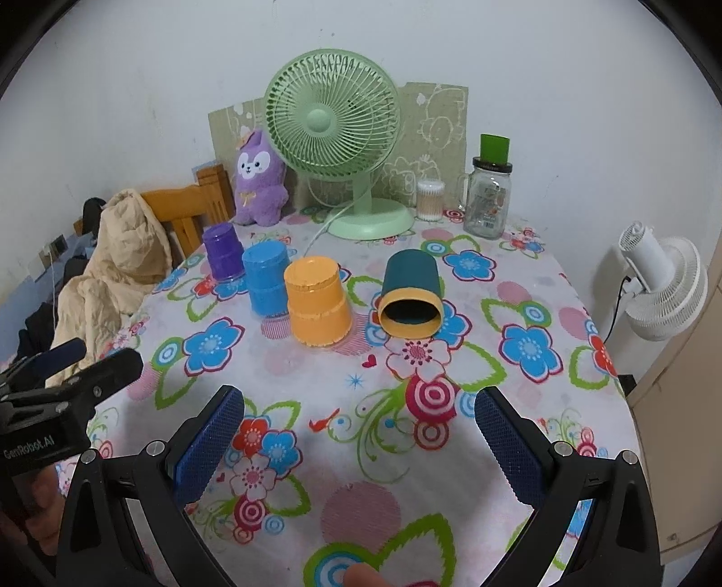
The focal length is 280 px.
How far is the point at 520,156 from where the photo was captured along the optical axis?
1.510ft

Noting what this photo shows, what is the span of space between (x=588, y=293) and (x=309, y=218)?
2.653 ft

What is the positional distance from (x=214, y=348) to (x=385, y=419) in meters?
0.21

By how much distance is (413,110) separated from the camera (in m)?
0.45

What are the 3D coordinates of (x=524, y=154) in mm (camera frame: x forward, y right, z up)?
(454, 357, 334)

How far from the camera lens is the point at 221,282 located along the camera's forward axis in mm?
407

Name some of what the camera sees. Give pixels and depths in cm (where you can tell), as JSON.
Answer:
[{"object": "purple plush rabbit", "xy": [260, 181], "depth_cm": 50.8}, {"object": "teal cup", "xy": [409, 294], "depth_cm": 26.1}, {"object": "cotton-swab container", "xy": [430, 200], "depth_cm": 49.8}, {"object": "green desk fan", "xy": [334, 149], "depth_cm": 34.8}, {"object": "white floor fan", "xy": [664, 289]}, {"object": "glass mug jar", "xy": [490, 199]}]

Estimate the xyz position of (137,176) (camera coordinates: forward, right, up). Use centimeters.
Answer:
(60.2, -71.1, 42.4)

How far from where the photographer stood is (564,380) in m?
0.23

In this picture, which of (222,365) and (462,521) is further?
(222,365)

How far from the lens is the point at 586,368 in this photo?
0.762ft

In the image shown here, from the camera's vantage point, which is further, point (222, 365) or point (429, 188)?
point (429, 188)

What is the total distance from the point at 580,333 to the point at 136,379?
1.430 feet

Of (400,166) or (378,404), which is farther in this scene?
(400,166)

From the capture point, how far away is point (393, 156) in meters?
0.52

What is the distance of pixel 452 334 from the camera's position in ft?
0.96

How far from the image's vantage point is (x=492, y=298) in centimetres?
33.3

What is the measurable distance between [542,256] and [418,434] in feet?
1.29
